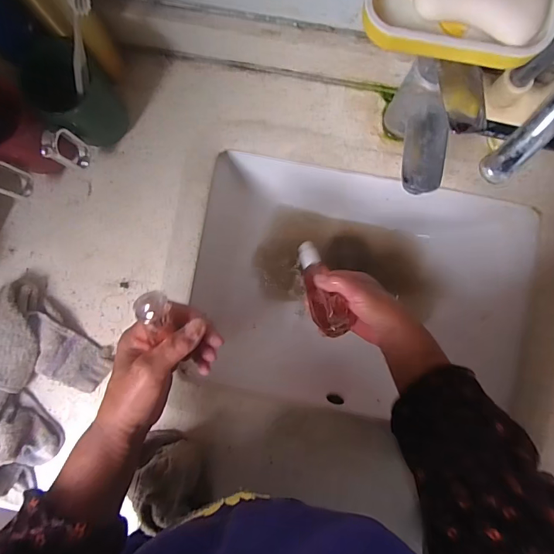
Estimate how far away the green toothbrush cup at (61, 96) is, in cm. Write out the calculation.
Endpoints: (32, 44), (116, 144)
Physical size ≈ 14.1 cm
Size in the image = √((116 − 32)² + (144 − 44)²) = 131 px
Focal length ≈ 390 px
Depth = focal length × physical size ÷ size in the image = 390 × 14.1 ÷ 131 = 42.0 cm
